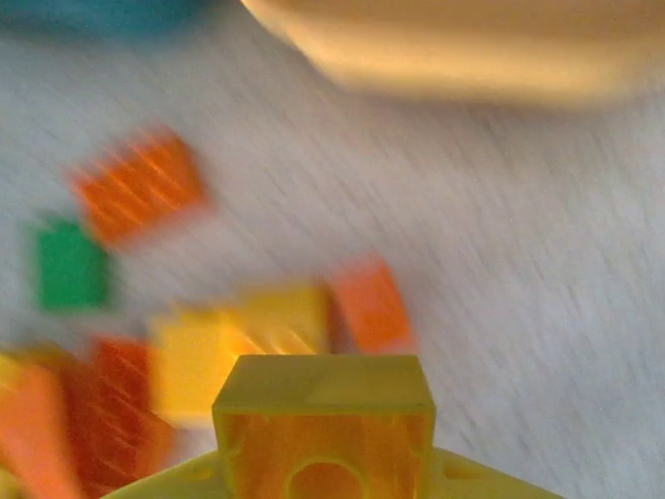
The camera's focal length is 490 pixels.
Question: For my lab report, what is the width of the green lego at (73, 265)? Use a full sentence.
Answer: Measured across, the green lego at (73, 265) comes to 3.2 cm.

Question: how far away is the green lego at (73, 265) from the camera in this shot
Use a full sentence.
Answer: From where the picture was taken, the green lego at (73, 265) is about 21.1 cm away.

